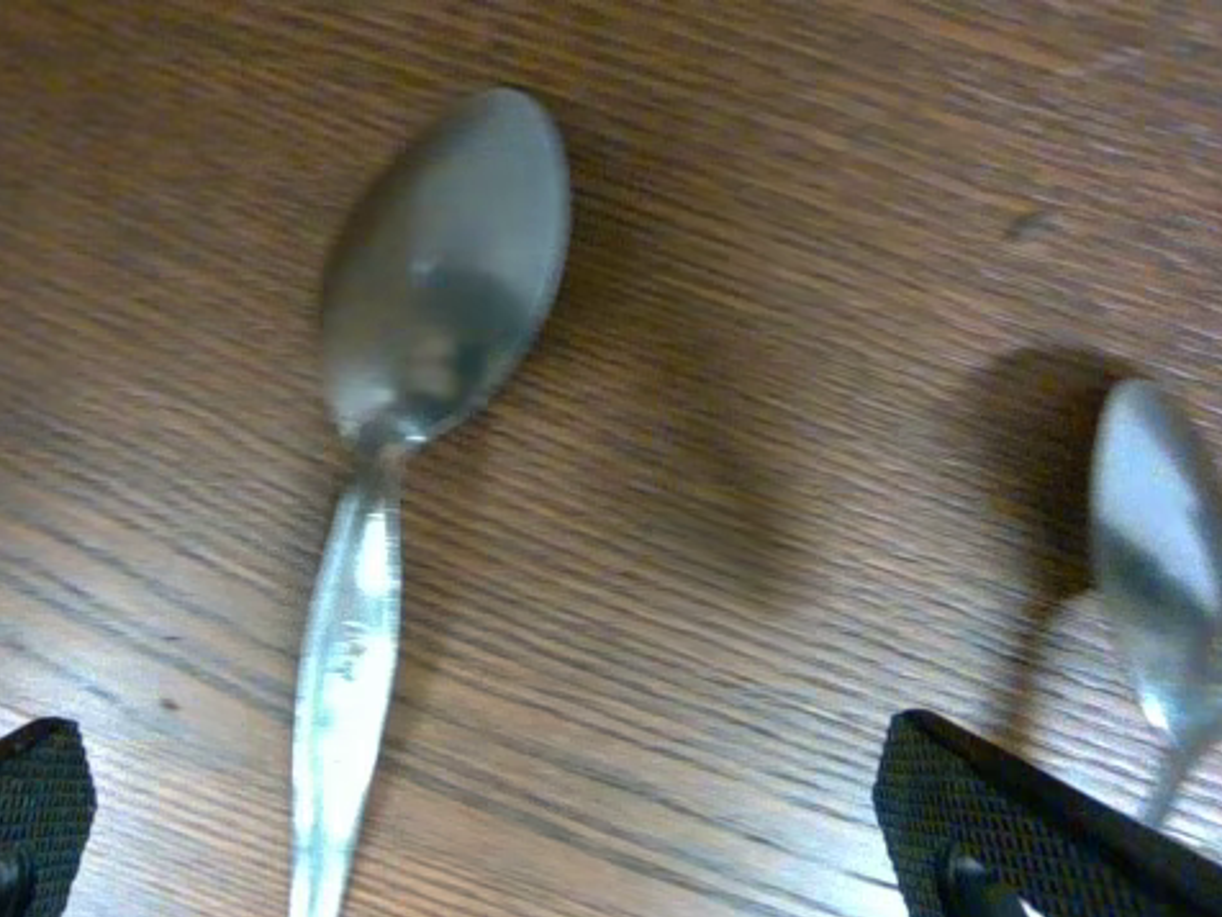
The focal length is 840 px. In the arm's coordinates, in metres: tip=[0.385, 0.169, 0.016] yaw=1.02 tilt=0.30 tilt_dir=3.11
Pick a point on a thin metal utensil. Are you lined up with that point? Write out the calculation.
Thin metal utensil: at (1174, 589)
Where the gripper would land: (510, 664)
Offset right in the picture ≈ 0.079 m
Offset up in the picture ≈ 0.020 m
Picture right, in the arm's axes = (cos(yaw), sin(yaw)) = (cos(1.02), sin(1.02)) = (0.523, 0.852)
Picture up, in the arm's axes = (-sin(yaw), cos(yaw)) = (-0.852, 0.523)
Move = offset right * picture right + offset up * picture up = 0.079 * (0.523, 0.852) + 0.020 * (-0.852, 0.523) = (0.024, 0.078) m
Target = tip + move = (0.385, 0.169) + (0.024, 0.078) = (0.409, 0.247) m
Length of the move = sqrt(0.024^2 + 0.078^2) = 0.082 m
Lined up (within 0.02 m)? 0.082 >= 0.02, so no
